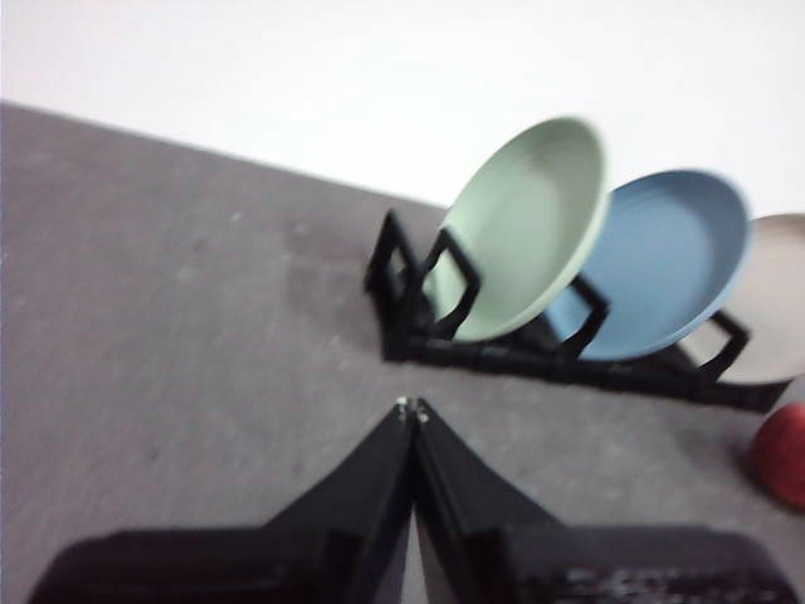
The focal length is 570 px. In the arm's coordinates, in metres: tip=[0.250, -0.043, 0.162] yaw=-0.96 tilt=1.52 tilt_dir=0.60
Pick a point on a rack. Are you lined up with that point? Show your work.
Rack: pixel (528, 346)
Going straight down, the gripper lands: below the image
Gap right in the image ≈ 0.141 m
Gap up in the image ≈ 0.322 m
Image right, in the arm's axes = (cos(yaw), sin(yaw)) = (cos(-0.96), sin(-0.96)) = (0.574, -0.819)
Image up, in the arm's axes = (-sin(yaw), cos(yaw)) = (0.819, 0.574)
Move = gap right × image right + gap up × image up = 0.141 × (0.574, -0.819) + 0.322 × (0.819, 0.574) = (0.345, 0.069) m
New position = tip + move = (0.250, -0.043) + (0.345, 0.069) = (0.595, 0.026) m
Length of the move = √(0.345² + 0.069²) = 0.352 m
Lined up (within 0.02 m)? 0.352 ≥ 0.02, so no
